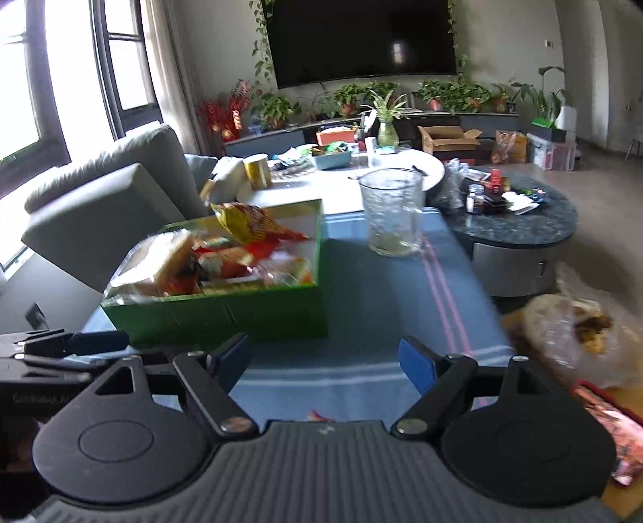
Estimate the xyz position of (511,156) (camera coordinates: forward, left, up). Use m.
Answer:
(2.070, -1.595, 0.937)

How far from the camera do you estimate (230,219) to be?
33.4 centimetres

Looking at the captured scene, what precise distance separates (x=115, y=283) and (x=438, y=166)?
0.99m

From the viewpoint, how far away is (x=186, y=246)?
330mm

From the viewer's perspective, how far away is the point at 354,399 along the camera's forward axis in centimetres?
22.8

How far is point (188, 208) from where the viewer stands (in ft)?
2.39

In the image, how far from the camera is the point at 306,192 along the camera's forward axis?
0.91 m

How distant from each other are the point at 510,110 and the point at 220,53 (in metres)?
2.61

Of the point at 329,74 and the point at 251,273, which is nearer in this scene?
the point at 251,273

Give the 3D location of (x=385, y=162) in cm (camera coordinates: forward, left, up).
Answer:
(105.1, -22.3, 38.5)

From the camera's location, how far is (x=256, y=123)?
2255 mm

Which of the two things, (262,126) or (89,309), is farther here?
(262,126)

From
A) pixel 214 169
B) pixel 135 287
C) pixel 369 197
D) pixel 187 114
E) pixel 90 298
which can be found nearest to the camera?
pixel 135 287

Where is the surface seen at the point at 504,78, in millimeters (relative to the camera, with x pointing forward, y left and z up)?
(2047, -1712, 1791)

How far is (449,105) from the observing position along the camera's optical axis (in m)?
2.11

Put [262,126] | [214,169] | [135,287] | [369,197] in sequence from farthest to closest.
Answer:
1. [262,126]
2. [214,169]
3. [369,197]
4. [135,287]

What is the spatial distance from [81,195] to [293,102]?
2121mm

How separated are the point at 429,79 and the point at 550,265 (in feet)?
7.14

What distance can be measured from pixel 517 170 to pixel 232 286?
246.3cm

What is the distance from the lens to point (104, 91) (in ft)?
4.11

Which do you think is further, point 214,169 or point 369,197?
point 214,169

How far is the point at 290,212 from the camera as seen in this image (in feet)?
1.41

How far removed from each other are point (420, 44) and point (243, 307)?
2687mm
